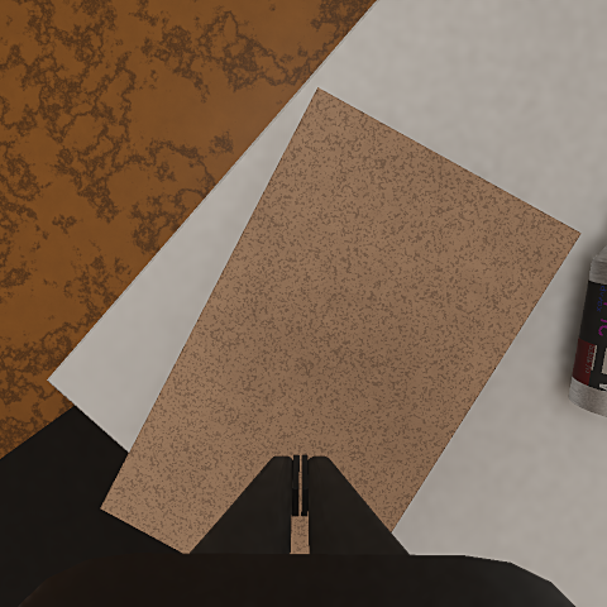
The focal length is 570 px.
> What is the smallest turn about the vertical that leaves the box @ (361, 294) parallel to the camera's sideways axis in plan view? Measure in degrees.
62°.
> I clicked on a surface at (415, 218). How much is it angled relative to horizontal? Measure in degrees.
0°.
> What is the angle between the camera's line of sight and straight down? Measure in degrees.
10°.
